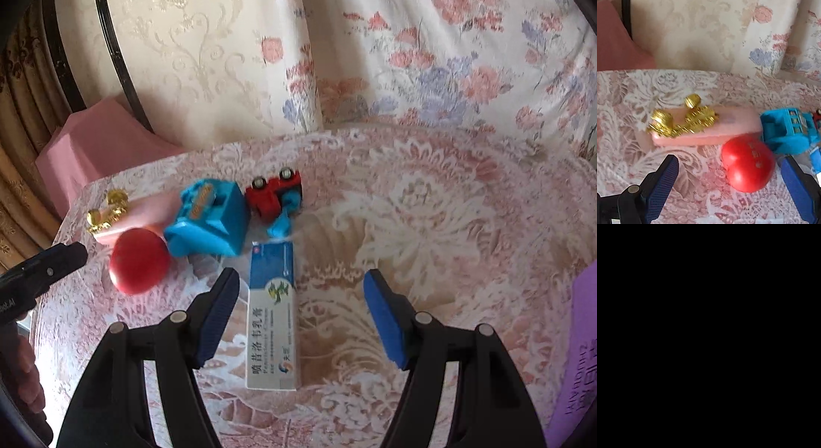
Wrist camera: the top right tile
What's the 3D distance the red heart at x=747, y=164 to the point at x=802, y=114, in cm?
12.3
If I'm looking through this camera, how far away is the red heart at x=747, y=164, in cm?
15.3
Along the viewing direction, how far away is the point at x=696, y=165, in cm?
19.5
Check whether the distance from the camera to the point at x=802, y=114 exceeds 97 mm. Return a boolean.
True
